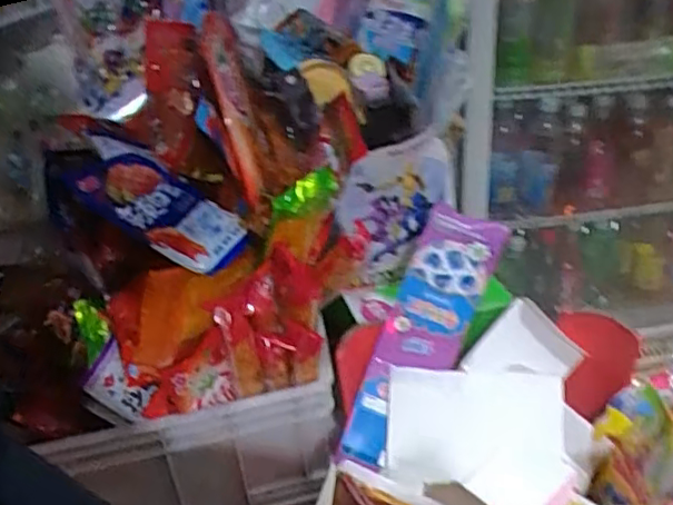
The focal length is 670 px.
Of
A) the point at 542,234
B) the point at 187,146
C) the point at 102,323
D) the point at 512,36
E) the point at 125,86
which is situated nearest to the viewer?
the point at 102,323

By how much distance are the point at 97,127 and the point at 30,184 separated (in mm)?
139

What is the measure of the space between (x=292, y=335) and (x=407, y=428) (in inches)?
9.23

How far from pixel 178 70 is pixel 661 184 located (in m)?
0.884

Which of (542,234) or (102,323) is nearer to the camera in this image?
(102,323)

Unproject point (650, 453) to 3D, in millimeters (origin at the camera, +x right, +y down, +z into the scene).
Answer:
(351, 225, 754)

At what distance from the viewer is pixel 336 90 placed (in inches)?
28.93

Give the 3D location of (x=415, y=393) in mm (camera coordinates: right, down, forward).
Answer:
(96, 170, 814)

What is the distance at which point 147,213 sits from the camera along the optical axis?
688mm

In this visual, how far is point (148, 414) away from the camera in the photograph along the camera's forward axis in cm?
71.2

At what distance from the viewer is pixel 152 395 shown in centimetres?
71.2

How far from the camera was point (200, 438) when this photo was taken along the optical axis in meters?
0.729

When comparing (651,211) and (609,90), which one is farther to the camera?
(651,211)

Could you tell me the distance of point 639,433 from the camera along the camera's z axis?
0.782 meters

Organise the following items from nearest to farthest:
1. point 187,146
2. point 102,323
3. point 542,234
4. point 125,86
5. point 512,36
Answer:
point 102,323 → point 187,146 → point 125,86 → point 512,36 → point 542,234

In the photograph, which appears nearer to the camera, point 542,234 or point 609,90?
point 609,90

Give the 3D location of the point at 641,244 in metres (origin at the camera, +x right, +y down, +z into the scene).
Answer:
(0.609, -0.017, 1.346)

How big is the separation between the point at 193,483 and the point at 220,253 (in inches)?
11.49

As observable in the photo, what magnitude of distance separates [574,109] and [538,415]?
525 millimetres

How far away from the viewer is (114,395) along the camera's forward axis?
2.253 ft

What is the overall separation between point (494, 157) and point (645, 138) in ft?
0.994

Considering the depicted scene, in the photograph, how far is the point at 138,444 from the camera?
0.714m

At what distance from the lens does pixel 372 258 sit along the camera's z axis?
856mm
